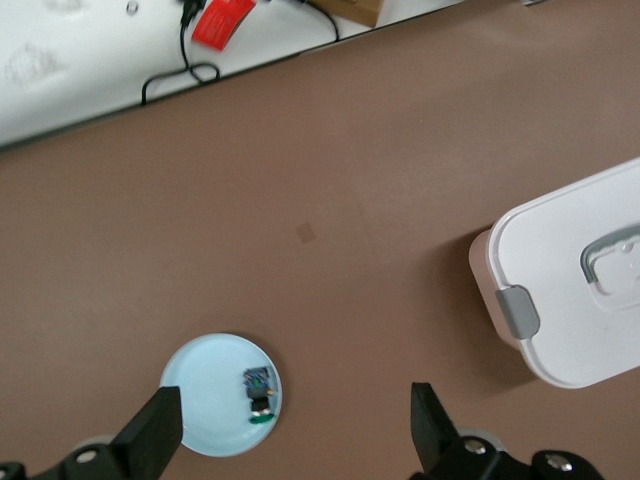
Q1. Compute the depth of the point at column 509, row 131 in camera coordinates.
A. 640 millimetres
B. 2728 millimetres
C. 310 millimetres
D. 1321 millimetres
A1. A

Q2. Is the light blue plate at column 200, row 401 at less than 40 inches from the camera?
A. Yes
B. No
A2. A

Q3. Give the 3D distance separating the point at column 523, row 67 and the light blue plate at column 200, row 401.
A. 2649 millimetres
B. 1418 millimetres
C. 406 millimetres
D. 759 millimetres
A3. D

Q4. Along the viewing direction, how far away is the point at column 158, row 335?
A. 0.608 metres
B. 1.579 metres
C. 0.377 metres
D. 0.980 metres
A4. A

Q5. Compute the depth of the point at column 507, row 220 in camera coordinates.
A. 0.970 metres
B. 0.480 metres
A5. B

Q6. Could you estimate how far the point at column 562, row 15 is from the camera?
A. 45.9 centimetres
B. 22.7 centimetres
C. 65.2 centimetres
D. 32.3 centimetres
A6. C

